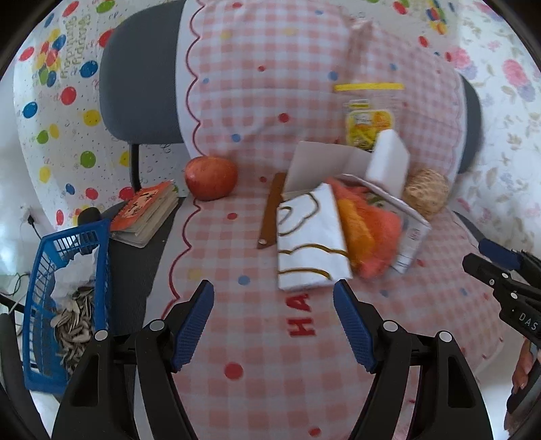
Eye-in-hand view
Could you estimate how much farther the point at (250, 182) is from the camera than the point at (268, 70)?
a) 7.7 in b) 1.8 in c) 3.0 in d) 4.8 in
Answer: d) 4.8 in
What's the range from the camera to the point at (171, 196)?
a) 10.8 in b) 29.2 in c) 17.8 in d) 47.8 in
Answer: a) 10.8 in
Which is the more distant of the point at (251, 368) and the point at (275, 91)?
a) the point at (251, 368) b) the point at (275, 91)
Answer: b) the point at (275, 91)
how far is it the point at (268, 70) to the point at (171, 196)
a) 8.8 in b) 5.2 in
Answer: a) 8.8 in
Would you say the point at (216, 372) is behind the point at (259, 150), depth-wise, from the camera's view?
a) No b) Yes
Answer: a) No
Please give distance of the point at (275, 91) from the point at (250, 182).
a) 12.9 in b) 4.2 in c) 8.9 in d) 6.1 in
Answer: d) 6.1 in
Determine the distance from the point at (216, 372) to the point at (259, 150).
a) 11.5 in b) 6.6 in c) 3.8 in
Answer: a) 11.5 in
